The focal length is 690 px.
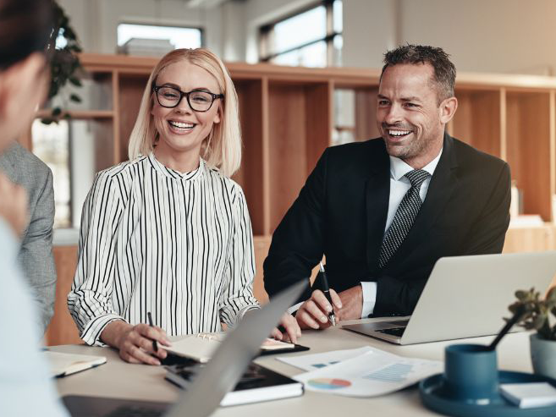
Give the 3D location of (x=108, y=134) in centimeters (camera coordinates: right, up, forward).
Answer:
(-112, 49, 455)

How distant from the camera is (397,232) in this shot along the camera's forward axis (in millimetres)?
2373

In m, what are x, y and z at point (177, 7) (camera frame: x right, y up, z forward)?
(-1.52, 3.03, 10.39)

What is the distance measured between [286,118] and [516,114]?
1.98 m

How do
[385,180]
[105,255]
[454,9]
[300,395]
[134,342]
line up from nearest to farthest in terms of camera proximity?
[300,395], [134,342], [105,255], [385,180], [454,9]

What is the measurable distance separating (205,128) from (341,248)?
26.9 inches

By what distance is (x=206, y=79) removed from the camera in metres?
2.07

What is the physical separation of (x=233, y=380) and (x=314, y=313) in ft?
2.67

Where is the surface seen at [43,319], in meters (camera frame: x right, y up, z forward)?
(-0.64, -0.30, 1.85)

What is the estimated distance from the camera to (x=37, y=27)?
572mm

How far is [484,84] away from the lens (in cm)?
526

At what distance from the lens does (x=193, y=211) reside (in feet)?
6.77

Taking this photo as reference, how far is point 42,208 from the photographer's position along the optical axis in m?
1.92

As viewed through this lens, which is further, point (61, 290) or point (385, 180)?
point (61, 290)

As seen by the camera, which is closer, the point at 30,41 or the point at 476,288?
the point at 30,41

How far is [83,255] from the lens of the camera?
73.8 inches

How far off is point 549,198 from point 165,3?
267 inches

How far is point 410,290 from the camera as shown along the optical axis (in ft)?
7.09

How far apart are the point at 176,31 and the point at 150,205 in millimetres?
9060

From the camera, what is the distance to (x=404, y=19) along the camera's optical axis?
7677 mm

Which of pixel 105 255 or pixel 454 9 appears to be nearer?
pixel 105 255

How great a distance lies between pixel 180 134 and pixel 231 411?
1089mm

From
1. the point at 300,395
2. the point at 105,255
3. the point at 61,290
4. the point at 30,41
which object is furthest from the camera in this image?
the point at 61,290
